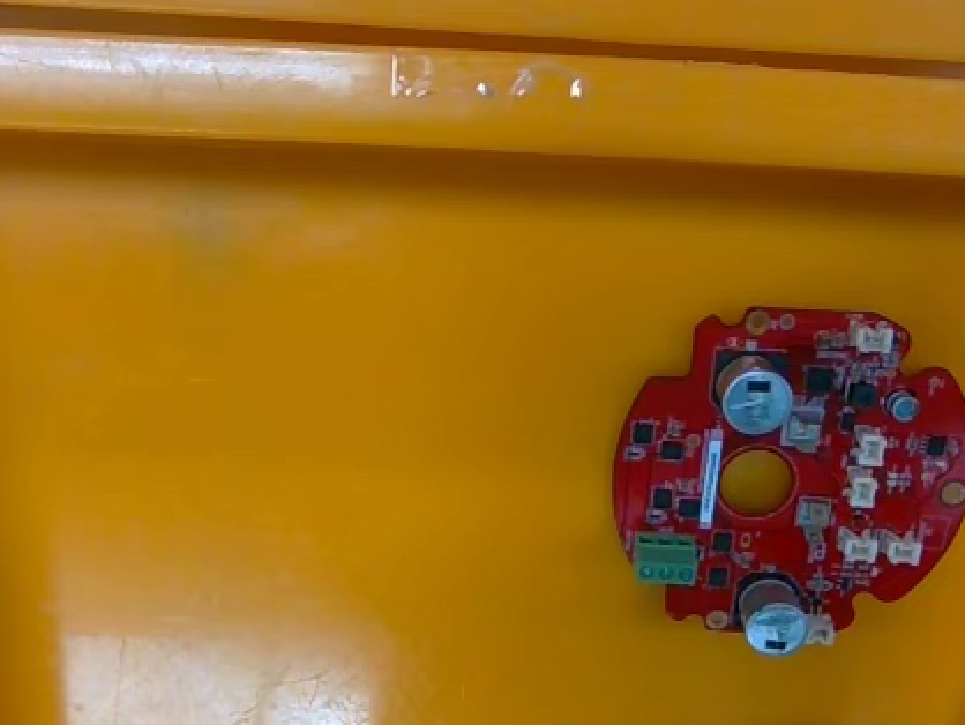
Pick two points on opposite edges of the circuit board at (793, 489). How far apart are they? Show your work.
True size: about 8.7 cm
Opposite edges: (793, 310), (793, 647)
Size in pixels = 647 - 310 = 337 px
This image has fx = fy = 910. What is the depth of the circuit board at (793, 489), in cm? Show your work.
Depth = focal length * true size / size in pixels = 910 * 8.7 / 337 = 23.5 cm
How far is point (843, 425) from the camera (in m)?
0.228
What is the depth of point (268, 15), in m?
0.143
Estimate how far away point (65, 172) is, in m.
0.210
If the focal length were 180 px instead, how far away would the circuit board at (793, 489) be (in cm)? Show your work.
Depth = focal length * true size / size in pixels = 180 * 8.7 / 337 = 4.6 cm
